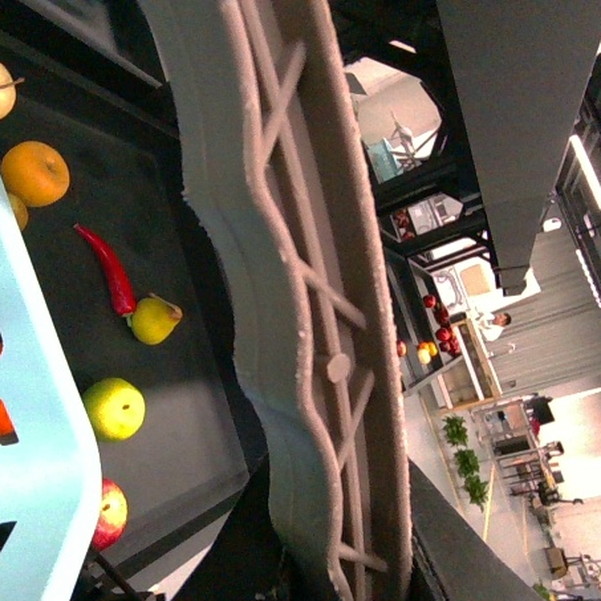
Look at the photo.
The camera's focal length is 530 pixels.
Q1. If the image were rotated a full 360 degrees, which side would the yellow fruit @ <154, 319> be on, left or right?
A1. Left

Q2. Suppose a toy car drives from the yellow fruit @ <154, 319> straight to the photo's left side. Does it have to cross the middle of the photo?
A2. No

